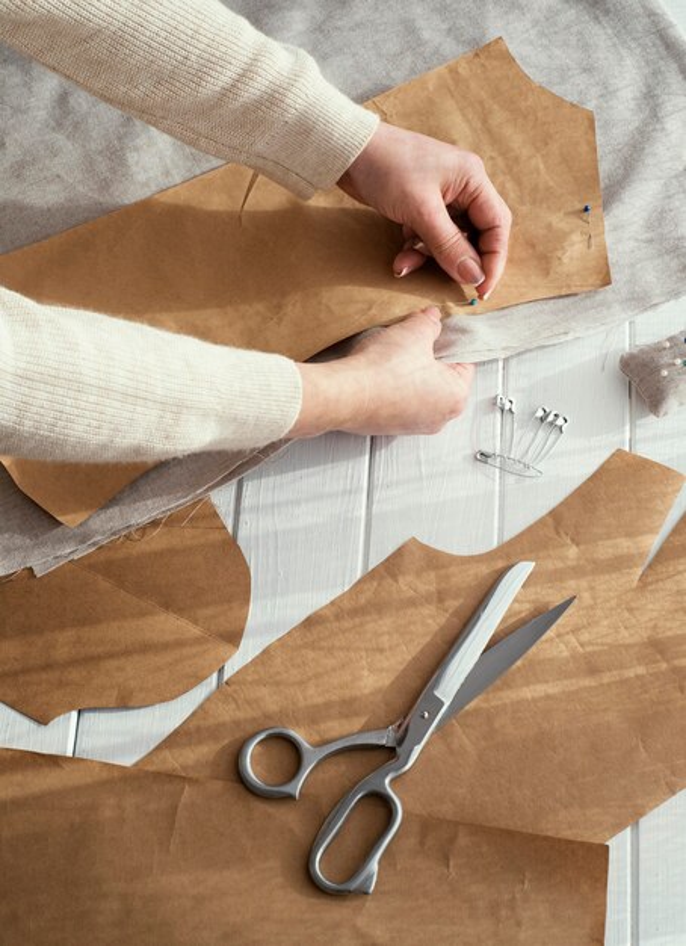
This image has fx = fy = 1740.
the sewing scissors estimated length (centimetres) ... 24.0
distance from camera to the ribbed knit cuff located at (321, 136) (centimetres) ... 114.1
